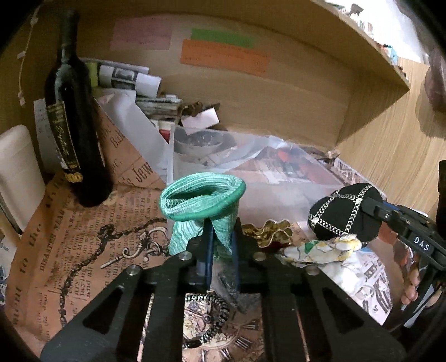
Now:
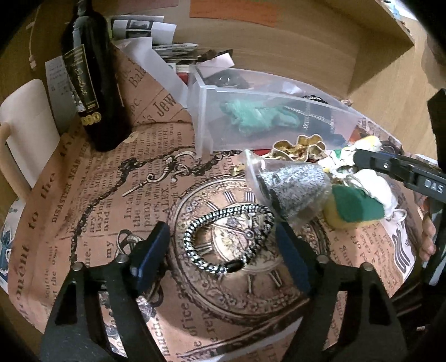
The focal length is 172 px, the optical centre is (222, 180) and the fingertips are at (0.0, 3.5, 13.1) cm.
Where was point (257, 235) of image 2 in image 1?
[214, 322]
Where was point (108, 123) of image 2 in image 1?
[90, 181]
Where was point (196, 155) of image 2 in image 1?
[168, 233]
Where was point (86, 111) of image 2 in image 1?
[68, 169]
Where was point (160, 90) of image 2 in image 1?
[138, 158]
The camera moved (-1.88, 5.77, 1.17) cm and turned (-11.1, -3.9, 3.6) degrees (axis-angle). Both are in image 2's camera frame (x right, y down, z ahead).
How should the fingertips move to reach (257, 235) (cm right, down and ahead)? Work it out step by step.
In image 1: (214, 322)
Lens distortion: too large to triangulate
Estimated depth ≈ 12.6 cm
Right of the camera ≈ 2.7 cm
Down from the camera ≈ 4.3 cm
From the fingertips = (right, down, depth) - fingertips = (2.7, 4.3, 12.6) - (0.0, 3.5, 13.1) = (2.7, 0.8, -0.5) cm
Would the fingertips close on that exact spot? maybe
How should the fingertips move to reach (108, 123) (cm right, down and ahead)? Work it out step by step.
In image 1: (90, 181)
Lens distortion: too large to triangulate
Estimated depth ≈ 19.1 cm
Right of the camera ≈ -16.0 cm
Down from the camera ≈ -8.0 cm
From the fingertips = (right, down, depth) - fingertips = (-16.0, -8.0, 19.1) - (0.0, 3.5, 13.1) = (-16.0, -11.5, 6.0) cm
Would the fingertips close on that exact spot? no
